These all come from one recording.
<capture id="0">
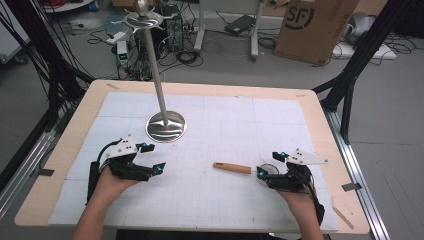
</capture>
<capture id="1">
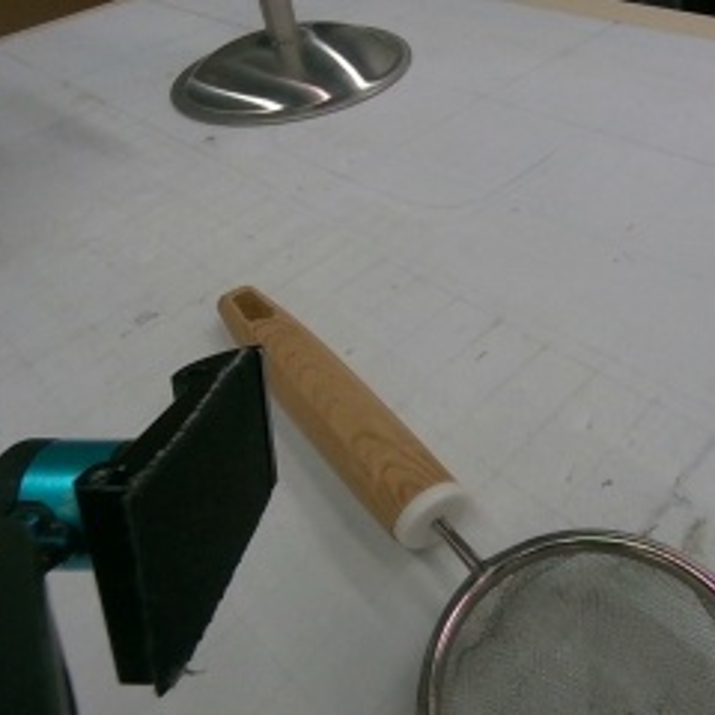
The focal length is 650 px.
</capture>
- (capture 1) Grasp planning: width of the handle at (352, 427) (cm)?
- 2.1 cm
